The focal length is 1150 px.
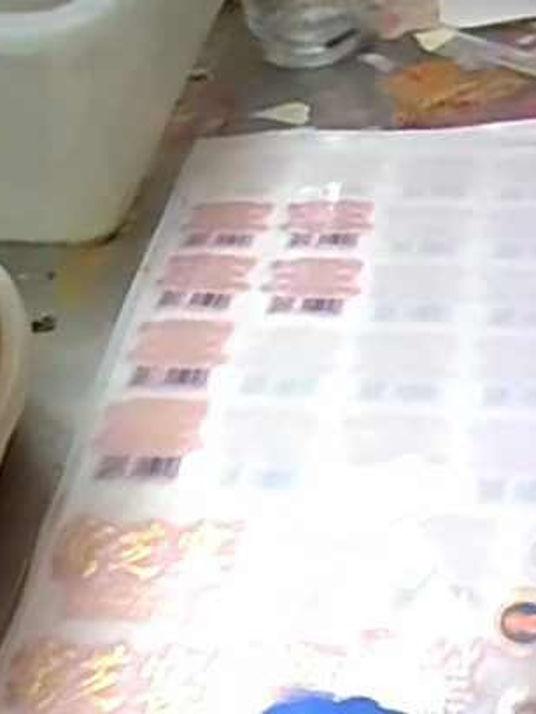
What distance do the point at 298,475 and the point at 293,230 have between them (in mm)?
158

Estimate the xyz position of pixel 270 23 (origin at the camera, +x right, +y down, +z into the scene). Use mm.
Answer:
(1, -211, 716)

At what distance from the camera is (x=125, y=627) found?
44.1 cm

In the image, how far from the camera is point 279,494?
46.8 centimetres

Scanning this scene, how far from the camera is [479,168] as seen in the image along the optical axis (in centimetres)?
61.2

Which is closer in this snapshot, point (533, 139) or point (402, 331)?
point (402, 331)

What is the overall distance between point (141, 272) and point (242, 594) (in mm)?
197

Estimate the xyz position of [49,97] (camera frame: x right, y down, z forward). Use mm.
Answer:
(-99, -118, 523)

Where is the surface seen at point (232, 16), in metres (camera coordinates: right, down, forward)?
(-0.026, -0.241, 0.804)

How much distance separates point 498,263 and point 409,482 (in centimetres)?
14.0

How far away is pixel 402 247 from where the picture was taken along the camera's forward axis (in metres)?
0.562

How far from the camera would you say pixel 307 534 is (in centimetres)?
45.0

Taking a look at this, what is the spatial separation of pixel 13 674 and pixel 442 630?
158 mm

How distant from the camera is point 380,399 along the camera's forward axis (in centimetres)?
49.4

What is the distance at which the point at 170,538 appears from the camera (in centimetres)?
46.4

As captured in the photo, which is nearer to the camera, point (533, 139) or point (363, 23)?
point (533, 139)

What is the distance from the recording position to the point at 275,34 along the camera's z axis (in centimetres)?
71.9

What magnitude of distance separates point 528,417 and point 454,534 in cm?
6.7

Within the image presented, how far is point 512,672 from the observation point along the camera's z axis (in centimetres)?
39.9

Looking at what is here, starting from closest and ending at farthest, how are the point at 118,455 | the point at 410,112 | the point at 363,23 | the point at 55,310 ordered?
the point at 118,455 → the point at 55,310 → the point at 410,112 → the point at 363,23

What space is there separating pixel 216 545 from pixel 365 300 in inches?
5.66

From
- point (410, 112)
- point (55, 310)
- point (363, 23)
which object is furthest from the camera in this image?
point (363, 23)

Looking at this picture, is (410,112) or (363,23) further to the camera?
(363,23)
